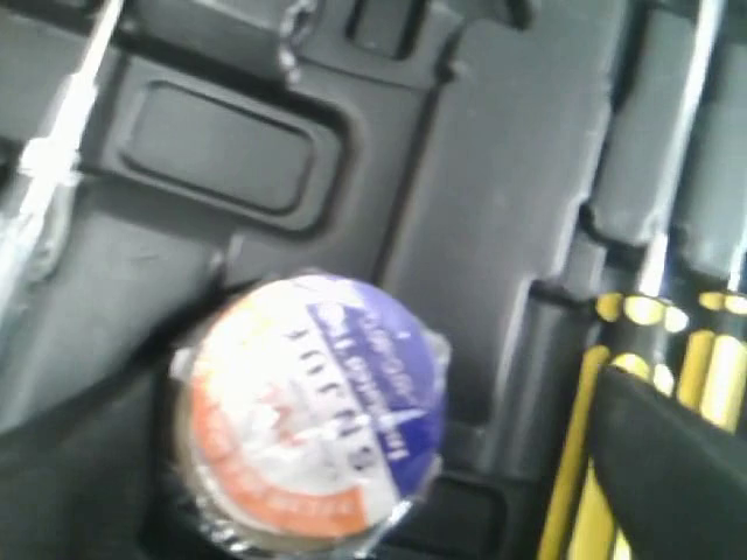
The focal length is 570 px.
Check whether the end effector's approach axis comes within 1 inch of the toolbox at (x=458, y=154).

no

Compute the distance along the gripper's forward axis from the finger tips to the toolbox. Answer in a sentence.

For the fingertips to be even with the toolbox, the arm must advance 1.4 inches.

What's the left/right, up/down, in/out move that gets the jaws onto the screwdriver at (x=44, y=174)? Answer in a sentence.

The move that takes the tool tip to the screwdriver at (x=44, y=174), in its own frame, is 2.7 inches to the left, 1.9 inches up and 0.8 inches forward.

